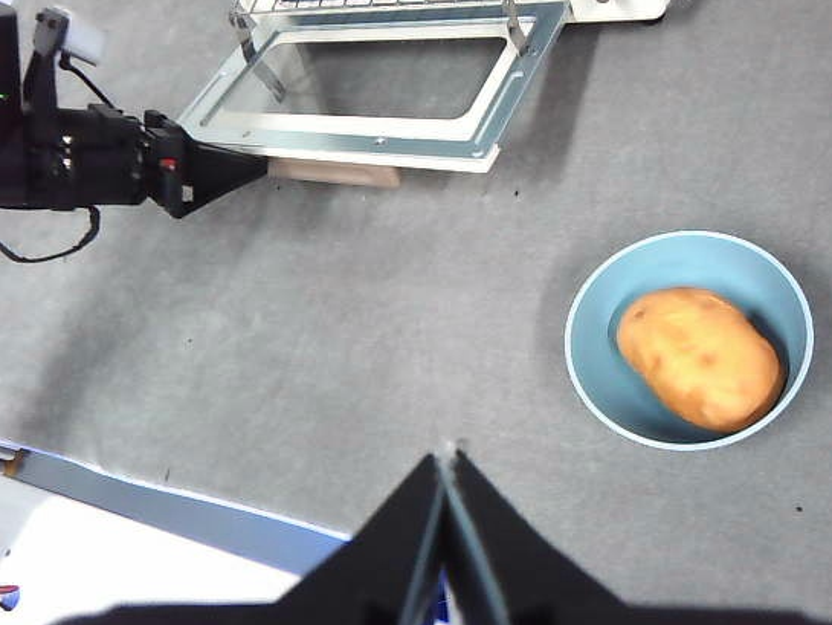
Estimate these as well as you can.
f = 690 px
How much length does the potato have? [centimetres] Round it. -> Around 9cm, longest side.
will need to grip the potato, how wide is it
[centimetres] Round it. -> I'd say 6cm.
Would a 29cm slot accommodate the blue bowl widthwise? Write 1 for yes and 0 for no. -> 1
